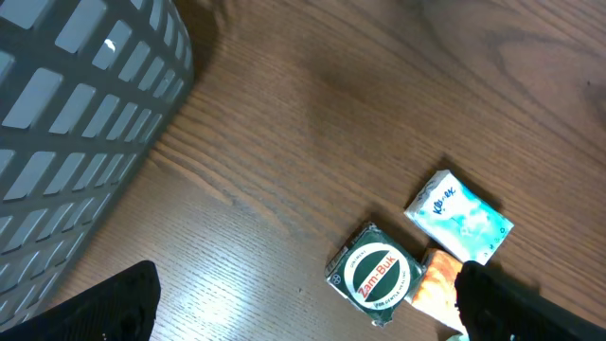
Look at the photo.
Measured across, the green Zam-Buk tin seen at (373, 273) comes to 0.065 metres.
